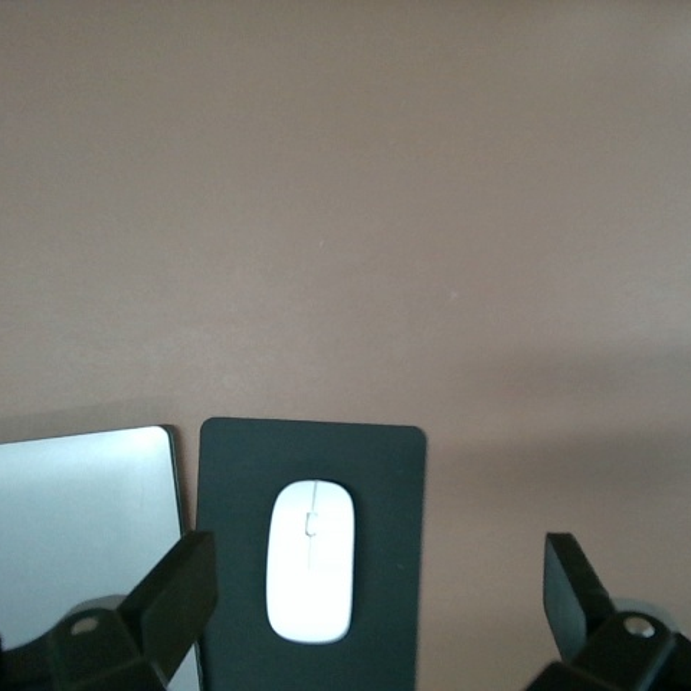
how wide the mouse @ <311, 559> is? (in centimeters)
6.0cm

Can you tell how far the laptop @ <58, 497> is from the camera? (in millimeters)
387mm

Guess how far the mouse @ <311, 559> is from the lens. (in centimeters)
38.5cm

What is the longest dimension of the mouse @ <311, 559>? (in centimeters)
11.3cm

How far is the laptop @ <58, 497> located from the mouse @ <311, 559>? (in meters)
0.183m

